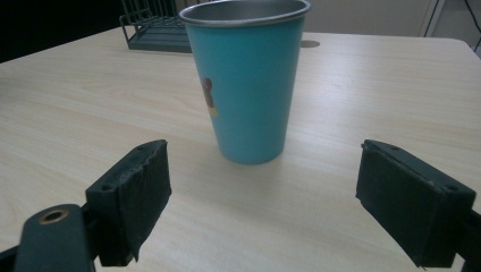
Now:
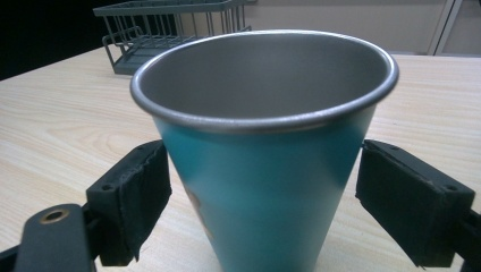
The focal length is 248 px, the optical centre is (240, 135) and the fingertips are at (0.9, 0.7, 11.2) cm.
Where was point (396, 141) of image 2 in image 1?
[355, 91]
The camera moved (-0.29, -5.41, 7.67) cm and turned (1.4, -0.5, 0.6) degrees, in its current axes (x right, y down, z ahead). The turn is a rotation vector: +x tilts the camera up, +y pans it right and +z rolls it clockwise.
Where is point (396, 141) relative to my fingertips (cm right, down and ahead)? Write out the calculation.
Match in image 1: (355, 91)
Lens distortion: small
Corrected for the turn = (355, 91) rotated by (-1.4, 0.5, -0.6) degrees = (357, 96)
Disparity in y = 96 - 141 = -45 px
Pixels from centre = 96 - 135 = -39 px
Depth = (focal length × move down - pixels from centre × move ahead) / disparity = (248 × (-5.41) - (-39) × 7.67) / (-45) = (-1341.68 - (-299.13)) / (-45) = -1042.55 / (-45) = 23.2 cm
Right of the camera ≈ 14.8 cm
Down from the camera ≈ 0.5 cm
From the fingertips = (right, down, depth) - fingertips = (14.8, 0.5, 23.2) - (0.9, 0.7, 11.2) = (13.9, -0.2, 12.0) cm
Between the fingers? no
